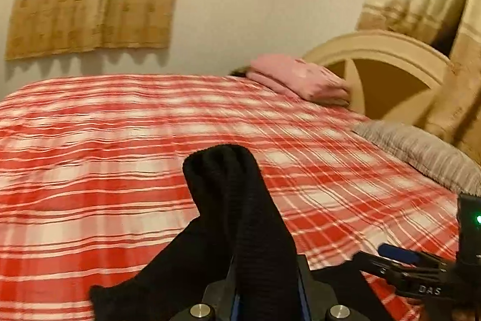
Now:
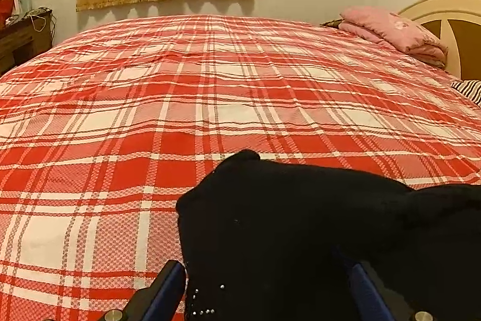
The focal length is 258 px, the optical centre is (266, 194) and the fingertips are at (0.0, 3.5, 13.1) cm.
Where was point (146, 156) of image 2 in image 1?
[98, 272]
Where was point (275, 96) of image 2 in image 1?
[182, 196]
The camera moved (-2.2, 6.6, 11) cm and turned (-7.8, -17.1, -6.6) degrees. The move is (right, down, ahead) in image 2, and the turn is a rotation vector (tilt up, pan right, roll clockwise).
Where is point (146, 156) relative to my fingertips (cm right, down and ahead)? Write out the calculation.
Match in image 1: (98, 272)
Lens distortion: too large to triangulate
Estimated depth ≈ 19.8 cm
Right of the camera ≈ -10.1 cm
Down from the camera ≈ -3.2 cm
From the fingertips = (right, down, depth) - fingertips = (-10.1, -3.2, 19.8) - (0.0, 3.5, 13.1) = (-10.1, -6.7, 6.7) cm
Between the fingers? no
